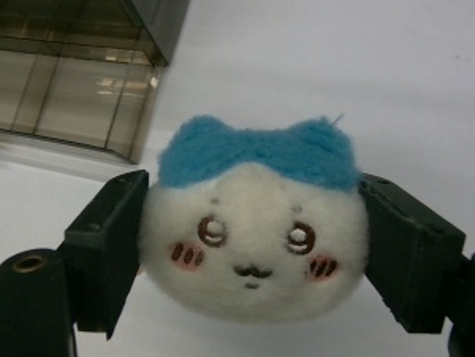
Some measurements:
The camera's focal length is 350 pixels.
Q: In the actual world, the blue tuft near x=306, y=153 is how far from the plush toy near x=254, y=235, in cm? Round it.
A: 2 centimetres
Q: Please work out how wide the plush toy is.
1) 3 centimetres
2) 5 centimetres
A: 2
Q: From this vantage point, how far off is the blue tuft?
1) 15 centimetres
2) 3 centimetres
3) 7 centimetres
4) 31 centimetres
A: 3
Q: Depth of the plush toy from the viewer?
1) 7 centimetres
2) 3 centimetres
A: 1
